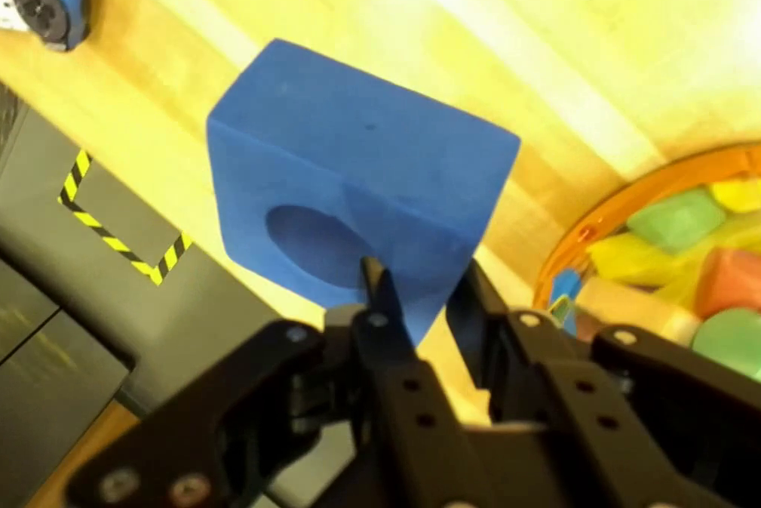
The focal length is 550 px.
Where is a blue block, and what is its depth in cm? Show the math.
Pixel: (360, 131)
Opposite edges: (206, 134), (478, 244)
Size in pixels = √((478 − 206)² + (244 − 134)²) = 293 px
Actual size ≈ 7.9 cm
Depth = focal length × actual size / size in pixels = 550 × 7.9 / 293 = 14.8 cm
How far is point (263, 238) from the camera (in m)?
0.181
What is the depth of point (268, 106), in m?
0.153
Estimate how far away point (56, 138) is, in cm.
190.8
